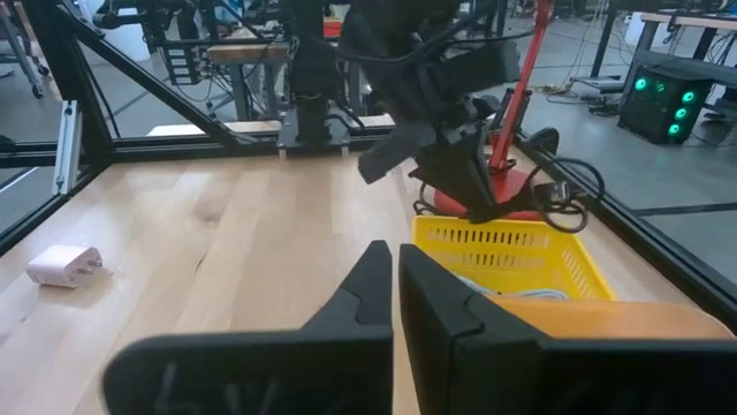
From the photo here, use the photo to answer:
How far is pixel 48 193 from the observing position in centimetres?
55.2

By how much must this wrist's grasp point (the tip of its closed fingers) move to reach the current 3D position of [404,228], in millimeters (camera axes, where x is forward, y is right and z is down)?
(349, 35, 8)

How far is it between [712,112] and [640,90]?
67.0cm

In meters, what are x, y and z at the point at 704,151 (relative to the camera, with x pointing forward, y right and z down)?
(2.679, 2.430, -0.400)

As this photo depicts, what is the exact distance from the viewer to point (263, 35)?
185.2 cm

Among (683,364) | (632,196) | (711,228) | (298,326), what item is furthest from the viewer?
(632,196)

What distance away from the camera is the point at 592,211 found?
0.483 m

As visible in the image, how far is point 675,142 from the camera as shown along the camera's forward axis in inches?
111.47

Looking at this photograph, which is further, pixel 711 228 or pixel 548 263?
pixel 711 228

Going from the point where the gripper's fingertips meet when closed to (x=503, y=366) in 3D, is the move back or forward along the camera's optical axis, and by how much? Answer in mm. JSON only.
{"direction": "back", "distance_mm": 66}

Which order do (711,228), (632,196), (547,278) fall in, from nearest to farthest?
(547,278)
(711,228)
(632,196)

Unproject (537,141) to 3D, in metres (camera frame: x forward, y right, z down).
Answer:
(0.633, 0.288, -0.112)

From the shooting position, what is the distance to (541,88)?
12.435ft

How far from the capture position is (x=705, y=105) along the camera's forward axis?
9.389ft

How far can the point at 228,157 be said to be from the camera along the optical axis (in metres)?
0.650

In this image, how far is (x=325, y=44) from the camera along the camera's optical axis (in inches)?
21.83

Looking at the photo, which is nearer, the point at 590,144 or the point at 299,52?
the point at 299,52

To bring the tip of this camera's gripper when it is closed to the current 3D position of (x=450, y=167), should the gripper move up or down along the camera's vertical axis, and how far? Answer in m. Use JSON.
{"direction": "up", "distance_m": 0.052}

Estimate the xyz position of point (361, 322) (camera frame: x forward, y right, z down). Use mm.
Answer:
(62, -1, 19)

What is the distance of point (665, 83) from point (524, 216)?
3209mm

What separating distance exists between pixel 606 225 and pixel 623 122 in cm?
334.8

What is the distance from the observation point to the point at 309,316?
34.0cm

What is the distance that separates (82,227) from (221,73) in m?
1.658

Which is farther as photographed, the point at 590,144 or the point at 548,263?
the point at 590,144

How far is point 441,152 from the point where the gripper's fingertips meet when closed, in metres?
0.213

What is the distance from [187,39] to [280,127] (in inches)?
58.52

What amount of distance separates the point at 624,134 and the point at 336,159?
10.562 feet
